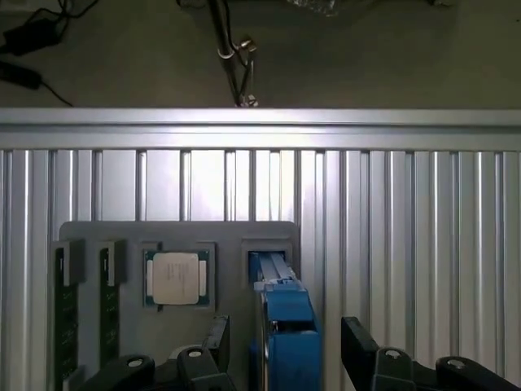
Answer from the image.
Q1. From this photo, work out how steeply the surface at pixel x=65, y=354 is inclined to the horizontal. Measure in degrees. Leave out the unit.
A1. 80

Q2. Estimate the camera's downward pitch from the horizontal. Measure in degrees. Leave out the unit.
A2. 88

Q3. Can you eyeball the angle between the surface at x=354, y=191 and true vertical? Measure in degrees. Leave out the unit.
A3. 90

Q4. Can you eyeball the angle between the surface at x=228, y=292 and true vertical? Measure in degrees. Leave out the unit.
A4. 89

